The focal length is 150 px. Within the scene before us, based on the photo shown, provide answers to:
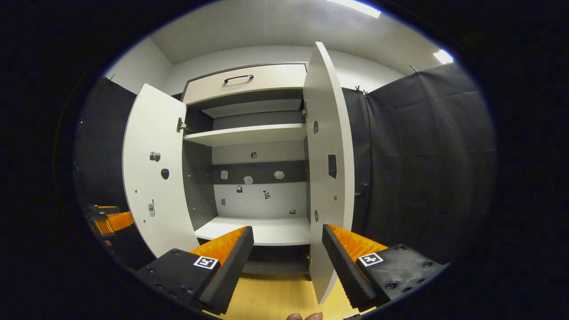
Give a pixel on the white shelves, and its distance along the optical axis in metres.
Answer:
[246, 133], 0.493 metres

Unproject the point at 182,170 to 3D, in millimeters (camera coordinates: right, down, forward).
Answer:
(-401, 31, 454)

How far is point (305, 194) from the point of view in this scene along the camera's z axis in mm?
749

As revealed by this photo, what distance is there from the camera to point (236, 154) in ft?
2.412

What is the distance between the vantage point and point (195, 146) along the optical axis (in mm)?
550

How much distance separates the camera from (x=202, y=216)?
0.550 meters

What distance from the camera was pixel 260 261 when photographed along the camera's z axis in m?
0.535

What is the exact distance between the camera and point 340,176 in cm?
19.6

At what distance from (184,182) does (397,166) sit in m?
1.200

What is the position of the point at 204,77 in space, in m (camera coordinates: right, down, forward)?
(-0.331, -0.400, 0.413)

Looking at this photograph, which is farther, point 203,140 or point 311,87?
point 203,140

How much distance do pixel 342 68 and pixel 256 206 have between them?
5.220 ft

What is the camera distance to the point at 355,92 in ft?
3.355

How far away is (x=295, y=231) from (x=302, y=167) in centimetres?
37.2

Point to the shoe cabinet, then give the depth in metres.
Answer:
(249, 80), 0.432 metres

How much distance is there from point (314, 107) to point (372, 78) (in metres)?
1.468

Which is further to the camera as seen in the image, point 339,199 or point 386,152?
point 386,152

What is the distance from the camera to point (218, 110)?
1.930 feet
